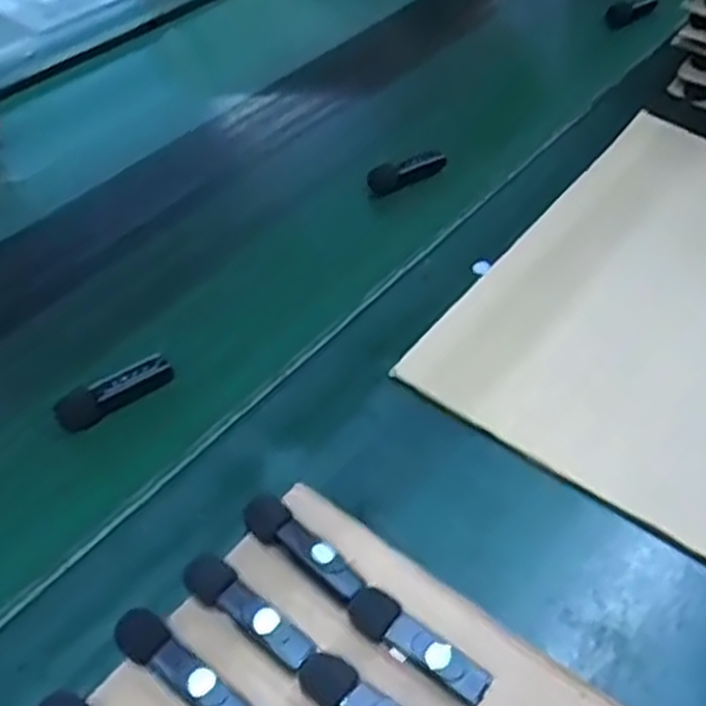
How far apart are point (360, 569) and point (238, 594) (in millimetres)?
57

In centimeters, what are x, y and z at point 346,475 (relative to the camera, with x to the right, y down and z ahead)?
(-0.3, 6.4, 43.5)

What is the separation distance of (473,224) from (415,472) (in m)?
0.23

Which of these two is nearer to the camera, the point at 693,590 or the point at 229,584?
the point at 229,584

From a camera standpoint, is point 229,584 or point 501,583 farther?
point 501,583

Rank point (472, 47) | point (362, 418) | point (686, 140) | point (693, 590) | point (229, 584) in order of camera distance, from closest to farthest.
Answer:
1. point (229, 584)
2. point (693, 590)
3. point (362, 418)
4. point (686, 140)
5. point (472, 47)

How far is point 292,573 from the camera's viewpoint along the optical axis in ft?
1.22

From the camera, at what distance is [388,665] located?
0.34m

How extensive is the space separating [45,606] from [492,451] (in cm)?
23.2

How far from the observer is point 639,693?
0.37 meters

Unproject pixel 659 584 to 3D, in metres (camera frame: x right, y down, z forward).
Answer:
(0.148, 0.111, 0.396)

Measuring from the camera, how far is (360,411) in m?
0.46

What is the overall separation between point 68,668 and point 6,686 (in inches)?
1.00

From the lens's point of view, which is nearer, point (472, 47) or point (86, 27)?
point (86, 27)

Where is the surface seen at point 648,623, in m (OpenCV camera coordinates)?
(0.139, 0.127, 0.385)

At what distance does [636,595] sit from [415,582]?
0.364 feet

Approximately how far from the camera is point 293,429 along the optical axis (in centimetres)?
44.9

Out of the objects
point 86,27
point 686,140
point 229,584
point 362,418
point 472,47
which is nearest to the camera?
point 229,584

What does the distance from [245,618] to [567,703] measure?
0.14 m

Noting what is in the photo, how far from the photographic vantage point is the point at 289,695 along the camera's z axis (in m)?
0.34

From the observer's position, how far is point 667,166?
0.62m

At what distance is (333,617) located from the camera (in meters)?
0.36

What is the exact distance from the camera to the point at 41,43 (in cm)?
80.2
